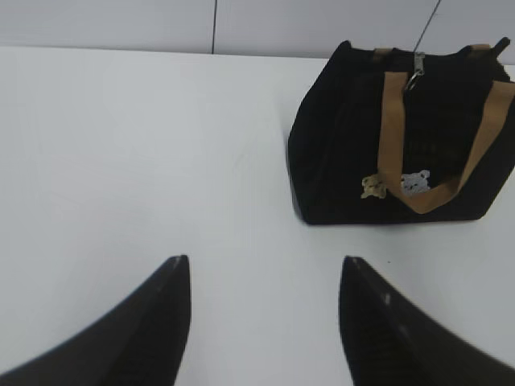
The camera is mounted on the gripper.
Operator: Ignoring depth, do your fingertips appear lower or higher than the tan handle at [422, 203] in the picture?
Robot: lower
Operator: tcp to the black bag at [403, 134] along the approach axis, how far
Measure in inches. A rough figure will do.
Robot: 10
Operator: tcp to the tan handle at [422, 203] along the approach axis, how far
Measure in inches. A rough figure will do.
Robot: 11
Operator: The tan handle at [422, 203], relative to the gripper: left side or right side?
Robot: right
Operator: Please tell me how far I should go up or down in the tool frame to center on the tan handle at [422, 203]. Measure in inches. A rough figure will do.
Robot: 4 down
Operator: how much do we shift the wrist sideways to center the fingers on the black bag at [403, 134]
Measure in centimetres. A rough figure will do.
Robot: 13 to the right
